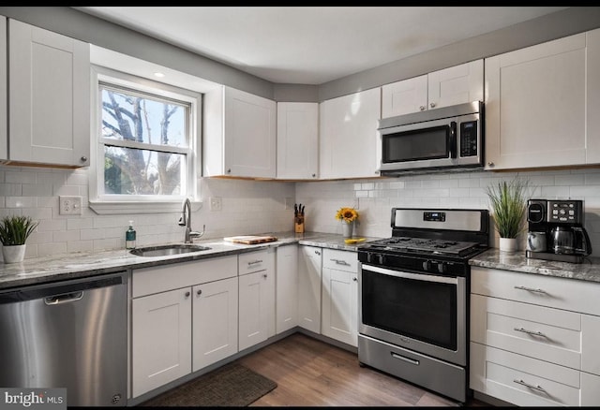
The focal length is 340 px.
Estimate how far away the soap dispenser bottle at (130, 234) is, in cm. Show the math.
Opposite edges: (130, 220), (130, 248)
Real size ≈ 21.2 cm
Apparent size = 248 − 220 = 28 px
Depth = focal length × real size / apparent size = 340 × 21.2 / 28 = 257.4 cm
